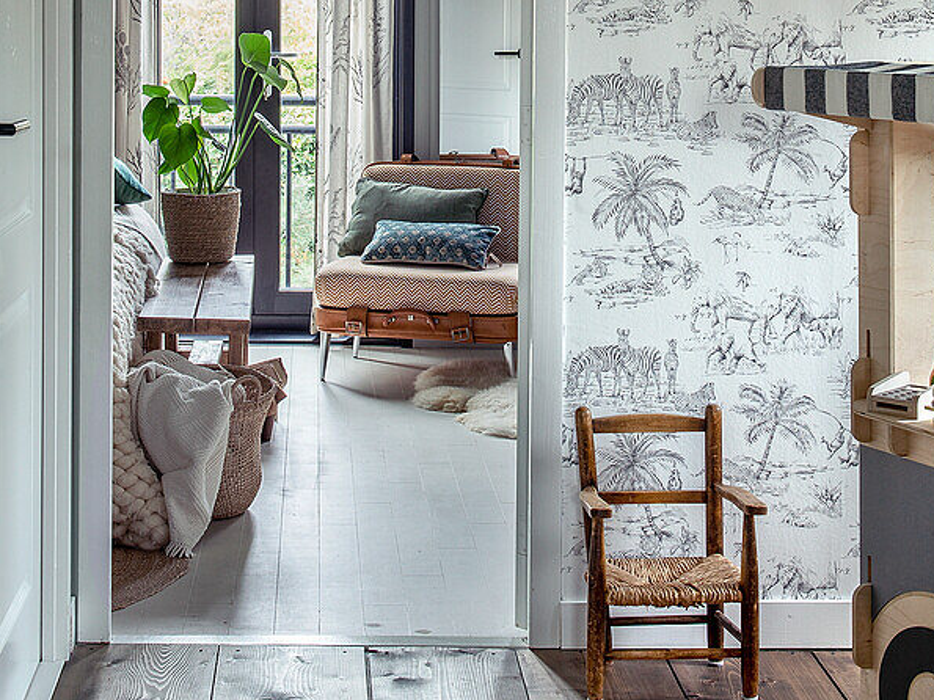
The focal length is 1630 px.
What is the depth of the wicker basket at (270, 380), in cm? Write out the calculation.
Endpoints: (210, 364), (266, 442)
Actual size: about 34.2 cm
Size in the image = sqrt((266 - 210)^2 + (442 - 364)^2) = 96 px
Distance from the camera = focal length * actual size / size in the image = 1630 * 34.2 / 96 = 580.7 cm
